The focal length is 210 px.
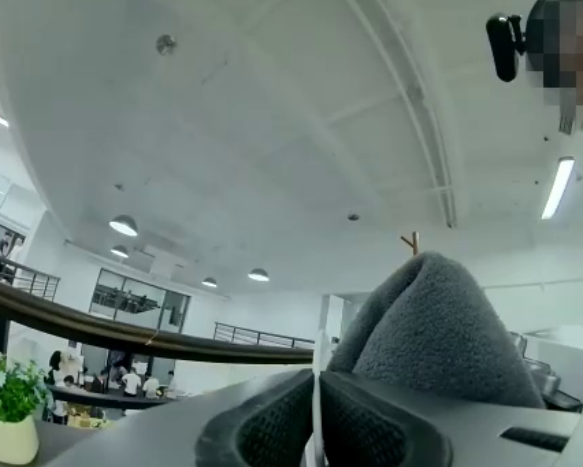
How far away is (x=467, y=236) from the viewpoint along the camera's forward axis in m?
3.237

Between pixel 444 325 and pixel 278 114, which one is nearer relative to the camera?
pixel 444 325

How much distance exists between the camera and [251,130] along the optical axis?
3.017 meters

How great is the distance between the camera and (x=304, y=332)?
16.200ft

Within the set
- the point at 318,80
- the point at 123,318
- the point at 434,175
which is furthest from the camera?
the point at 123,318

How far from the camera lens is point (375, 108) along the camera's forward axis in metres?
2.343

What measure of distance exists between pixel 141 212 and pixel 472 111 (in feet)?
22.284

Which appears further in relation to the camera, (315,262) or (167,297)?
(167,297)

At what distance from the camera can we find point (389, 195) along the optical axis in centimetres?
353.7

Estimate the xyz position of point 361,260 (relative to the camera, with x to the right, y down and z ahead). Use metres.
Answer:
(1.599, 0.598, 4.505)

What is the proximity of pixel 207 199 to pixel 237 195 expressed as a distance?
0.771 m

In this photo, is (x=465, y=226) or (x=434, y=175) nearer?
(x=434, y=175)

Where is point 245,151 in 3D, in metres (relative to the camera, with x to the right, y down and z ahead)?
(-0.753, -1.349, 3.366)

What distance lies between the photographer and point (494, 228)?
2.941 m

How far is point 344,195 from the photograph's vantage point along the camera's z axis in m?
3.838

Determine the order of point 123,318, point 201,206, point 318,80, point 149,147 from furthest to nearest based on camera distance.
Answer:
point 123,318 > point 201,206 > point 149,147 > point 318,80

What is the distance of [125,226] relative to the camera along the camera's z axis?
121.40 inches

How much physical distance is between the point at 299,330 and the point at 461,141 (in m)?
5.234

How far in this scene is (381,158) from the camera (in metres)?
2.955

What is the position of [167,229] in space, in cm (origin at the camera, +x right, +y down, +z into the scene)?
(-359.4, -20.7, 570.9)

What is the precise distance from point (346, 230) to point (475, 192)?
279.8 cm

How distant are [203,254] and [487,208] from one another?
24.979 feet

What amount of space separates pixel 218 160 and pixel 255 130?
99.2 centimetres
